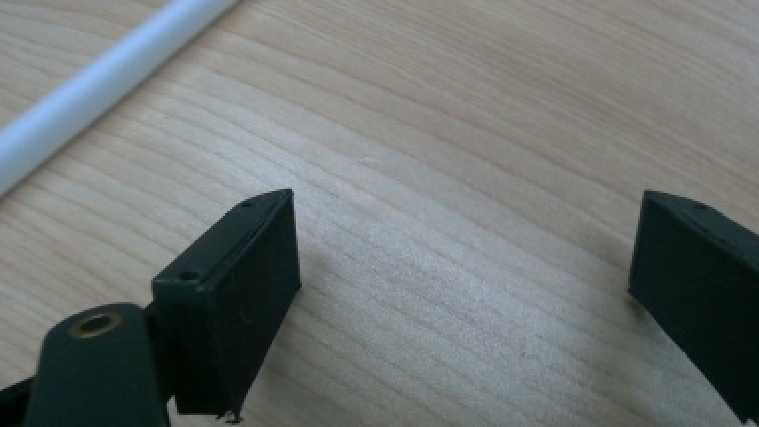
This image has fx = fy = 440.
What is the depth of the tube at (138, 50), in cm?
14.0
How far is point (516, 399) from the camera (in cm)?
9.7
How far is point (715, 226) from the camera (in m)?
0.072
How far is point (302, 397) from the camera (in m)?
0.097
